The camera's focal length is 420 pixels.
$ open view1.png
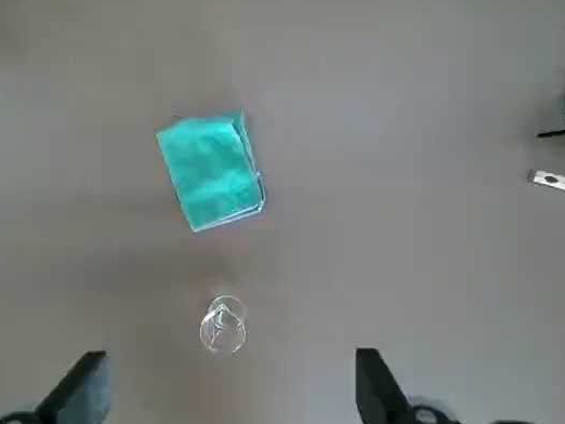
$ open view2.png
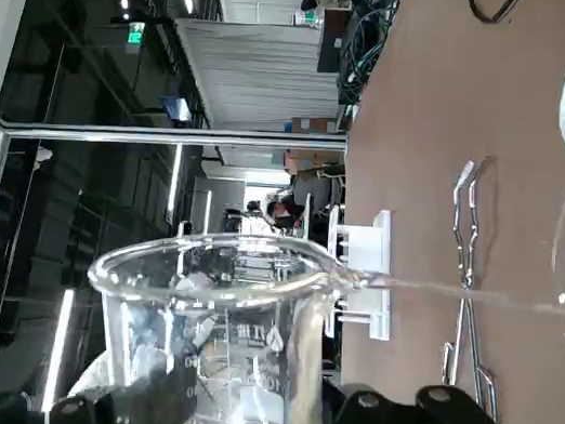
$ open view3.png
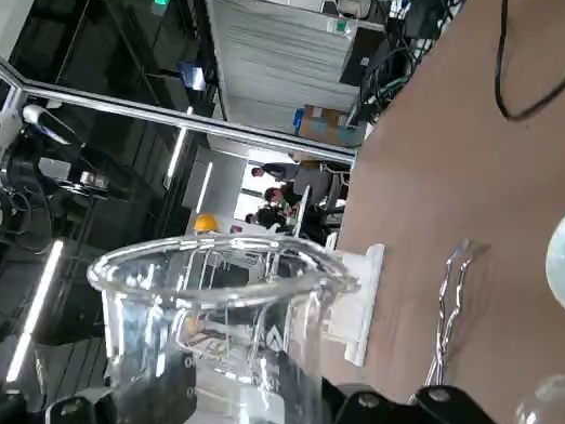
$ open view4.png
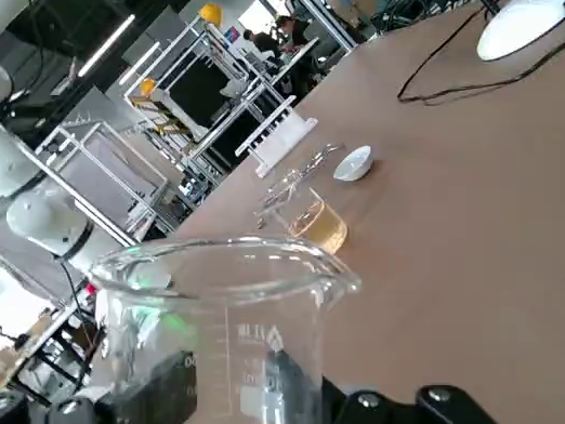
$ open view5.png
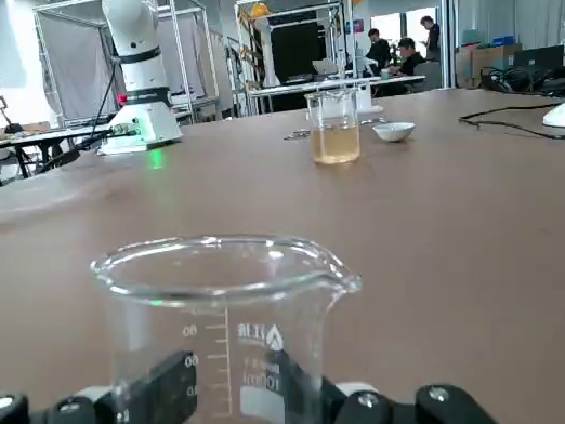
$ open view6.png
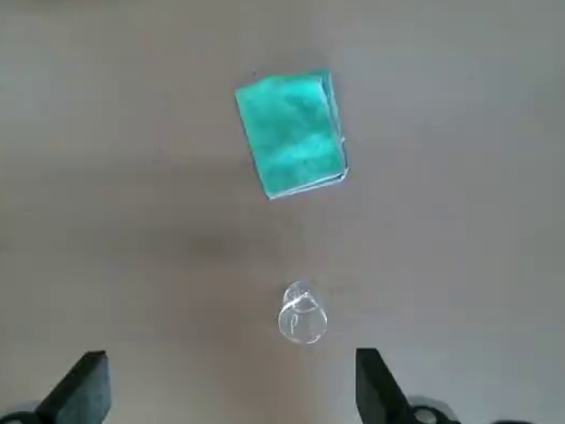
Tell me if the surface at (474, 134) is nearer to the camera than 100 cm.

yes

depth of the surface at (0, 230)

58.8 cm

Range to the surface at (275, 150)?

53.3 cm

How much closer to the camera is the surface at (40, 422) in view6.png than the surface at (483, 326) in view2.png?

25.8 cm

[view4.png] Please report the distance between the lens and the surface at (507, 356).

26.0 cm

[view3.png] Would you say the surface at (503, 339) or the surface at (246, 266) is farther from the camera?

the surface at (503, 339)

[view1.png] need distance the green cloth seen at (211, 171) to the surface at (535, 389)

58.1 cm

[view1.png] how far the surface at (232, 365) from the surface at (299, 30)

48.6 cm

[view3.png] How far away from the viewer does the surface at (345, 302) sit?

77.4 cm

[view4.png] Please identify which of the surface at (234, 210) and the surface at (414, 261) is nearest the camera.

the surface at (414, 261)

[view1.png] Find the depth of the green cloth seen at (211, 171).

56.5 cm

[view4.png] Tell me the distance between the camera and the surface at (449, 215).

40.6 cm

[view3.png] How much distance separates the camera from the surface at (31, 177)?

60.8 cm

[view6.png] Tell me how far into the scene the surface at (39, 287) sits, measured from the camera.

60.5 cm

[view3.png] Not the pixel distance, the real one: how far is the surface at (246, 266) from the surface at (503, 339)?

28.3 cm

